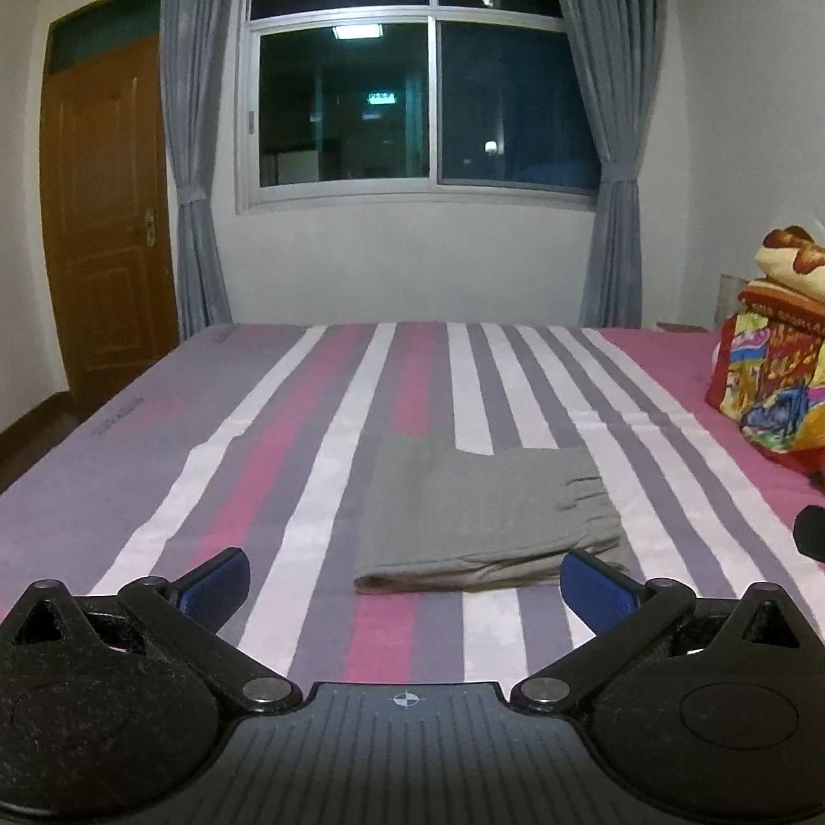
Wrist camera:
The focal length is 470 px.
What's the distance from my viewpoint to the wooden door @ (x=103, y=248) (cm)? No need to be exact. 189 centimeters.
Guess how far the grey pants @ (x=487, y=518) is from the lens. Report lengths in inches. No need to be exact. 20 inches.
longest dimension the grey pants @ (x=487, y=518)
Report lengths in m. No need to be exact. 0.28 meters.
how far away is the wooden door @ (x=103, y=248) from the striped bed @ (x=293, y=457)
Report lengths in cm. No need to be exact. 208 centimeters.
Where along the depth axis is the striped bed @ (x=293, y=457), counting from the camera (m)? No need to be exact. 0.69 meters.
